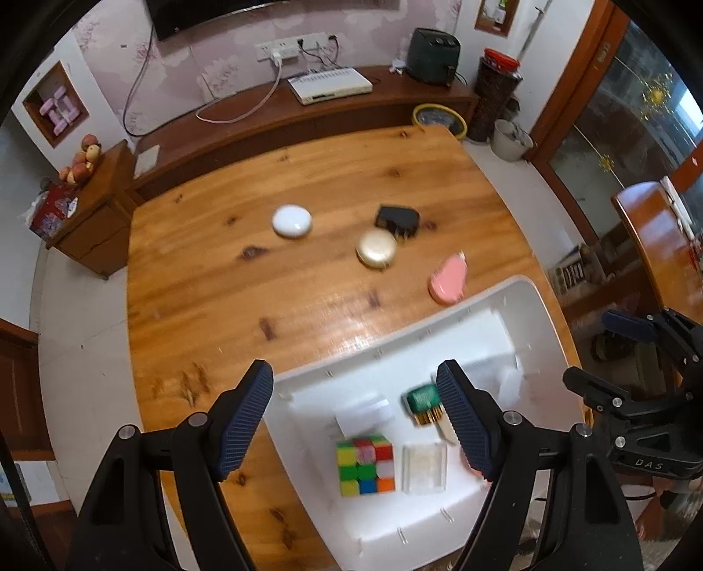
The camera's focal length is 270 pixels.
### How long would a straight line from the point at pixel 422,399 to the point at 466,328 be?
The distance is about 11.7 cm.

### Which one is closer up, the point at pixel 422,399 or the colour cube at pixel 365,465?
It's the colour cube.

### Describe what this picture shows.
Seen from above, black gripper fingers reach over a wooden table holding a few small objects and a white bin with a colourful puzzle cube and other items inside, in a room with a low shelf along a patterned wall.

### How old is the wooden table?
The photo doesn't show how old the table is, so I can't tell.

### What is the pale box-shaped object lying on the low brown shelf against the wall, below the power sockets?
It looks like a white electronic box, such as a router or set-top box.

